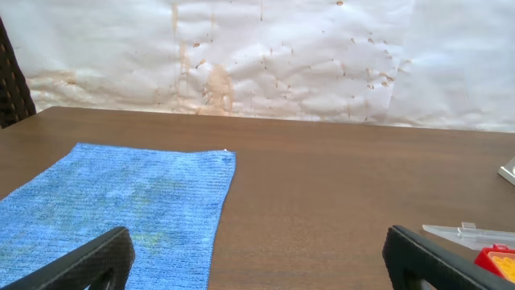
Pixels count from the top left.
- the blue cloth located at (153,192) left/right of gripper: left
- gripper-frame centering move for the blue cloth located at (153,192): 158 mm left, 153 mm down
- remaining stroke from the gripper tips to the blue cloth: 226 mm
